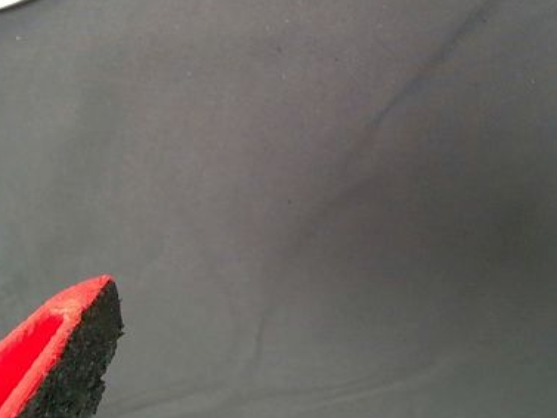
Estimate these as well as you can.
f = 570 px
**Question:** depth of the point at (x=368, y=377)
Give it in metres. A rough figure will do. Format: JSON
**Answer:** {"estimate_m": 0.27}

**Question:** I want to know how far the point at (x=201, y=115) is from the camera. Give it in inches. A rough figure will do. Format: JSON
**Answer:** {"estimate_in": 9}

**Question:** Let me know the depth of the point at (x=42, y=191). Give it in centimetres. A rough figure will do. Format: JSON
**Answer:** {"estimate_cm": 25}

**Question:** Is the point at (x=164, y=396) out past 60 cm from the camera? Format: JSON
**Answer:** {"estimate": false}

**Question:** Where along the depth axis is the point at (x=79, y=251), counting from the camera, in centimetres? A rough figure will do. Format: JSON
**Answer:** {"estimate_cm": 26}

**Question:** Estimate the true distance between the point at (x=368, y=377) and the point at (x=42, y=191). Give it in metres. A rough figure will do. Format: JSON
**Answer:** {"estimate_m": 0.17}

